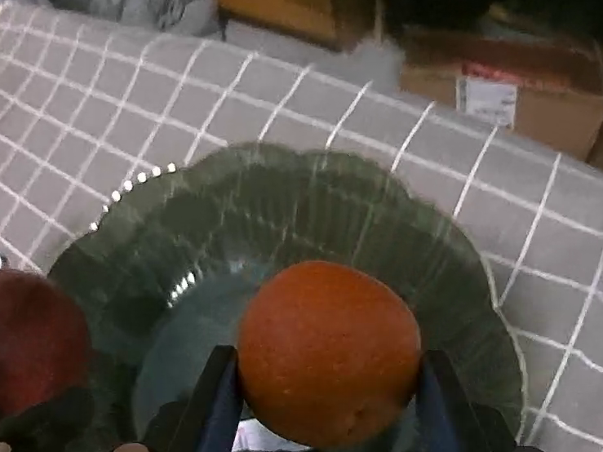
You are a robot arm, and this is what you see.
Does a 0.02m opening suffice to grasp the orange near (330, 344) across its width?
No.
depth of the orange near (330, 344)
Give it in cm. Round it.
Somewhere near 10cm.
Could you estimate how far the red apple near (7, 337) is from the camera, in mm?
Roughly 144mm.
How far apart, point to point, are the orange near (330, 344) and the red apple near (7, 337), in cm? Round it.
They're about 12cm apart.
